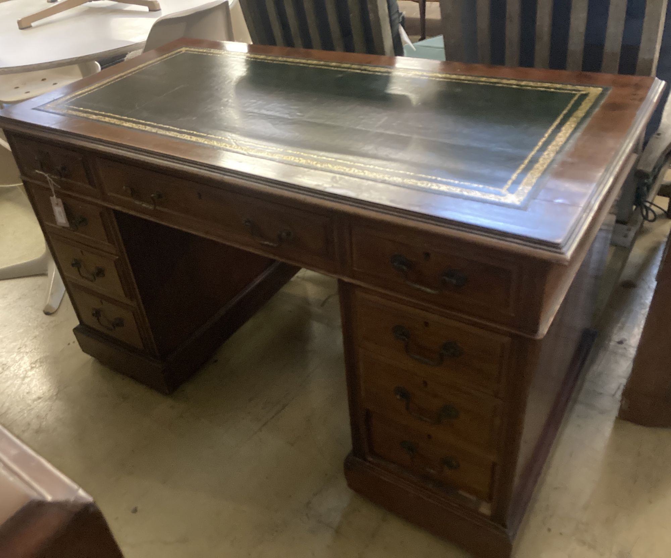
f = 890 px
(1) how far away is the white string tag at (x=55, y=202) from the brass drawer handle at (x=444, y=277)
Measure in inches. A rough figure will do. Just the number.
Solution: 39
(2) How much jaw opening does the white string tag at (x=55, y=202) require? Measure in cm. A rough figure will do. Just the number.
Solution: 3
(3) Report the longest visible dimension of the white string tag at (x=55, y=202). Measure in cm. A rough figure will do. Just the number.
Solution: 13
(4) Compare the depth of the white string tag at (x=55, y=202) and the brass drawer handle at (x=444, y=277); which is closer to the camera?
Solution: brass drawer handle
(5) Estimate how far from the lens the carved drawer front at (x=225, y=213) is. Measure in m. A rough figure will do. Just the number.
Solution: 1.70
